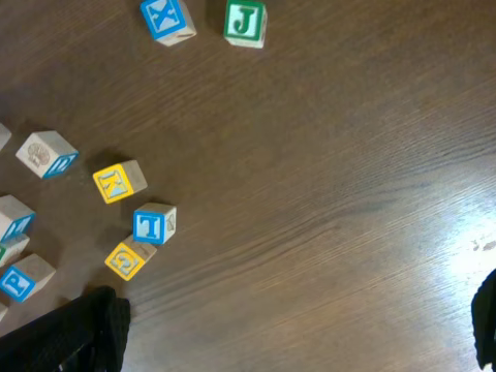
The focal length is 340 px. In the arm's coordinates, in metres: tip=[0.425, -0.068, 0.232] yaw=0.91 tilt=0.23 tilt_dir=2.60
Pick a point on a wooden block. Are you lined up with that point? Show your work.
Wooden block: at (4, 217)
Where the gripper would land: (291, 173)
Error right in the image ~ -0.276 m
Error up in the image ~ -0.042 m
Image right, in the arm's axes = (cos(yaw), sin(yaw)) = (cos(0.91), sin(0.91)) = (0.614, 0.790)
Image up, in the arm's axes = (-sin(yaw), cos(yaw)) = (-0.790, 0.614)
Move = error right * image right + error up * image up = -0.276 * (0.614, 0.790) + (-0.042) * (-0.790, 0.614) = (-0.136, -0.244) m
Target = tip + move = (0.425, -0.068) + (-0.136, -0.244) = (0.289, -0.312) m
Length of the move = sqrt((-0.136)**2 + (-0.244)**2) = 0.279 m
Lined up (within 0.02 m)? 0.279 >= 0.02, so no
